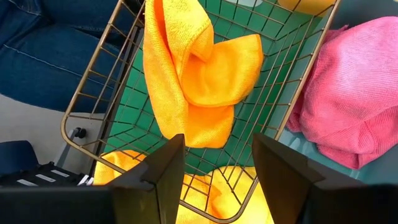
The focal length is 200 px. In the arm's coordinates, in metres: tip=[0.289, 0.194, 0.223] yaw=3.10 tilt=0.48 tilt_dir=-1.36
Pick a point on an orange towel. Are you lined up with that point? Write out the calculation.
Orange towel: at (193, 81)
Going straight down, the gripper lands at: (222, 139)
Gap right in the image ≈ -0.040 m
Gap up in the image ≈ 0.083 m
Image right, in the arm's axes = (cos(yaw), sin(yaw)) = (cos(3.10), sin(3.10)) = (-0.999, 0.042)
Image up, in the arm's axes = (-sin(yaw), cos(yaw)) = (-0.042, -0.999)
Move = gap right · image right + gap up · image up = -0.040 · (-0.999, 0.042) + 0.083 · (-0.042, -0.999) = (0.036, -0.085) m
Goal = tip + move = (0.289, 0.194) + (0.036, -0.085) = (0.325, 0.109) m
Distance to move = √(0.036² + (-0.085)²) = 0.092 m
Lined up (within 0.02 m)? 0.092 ≥ 0.02, so no
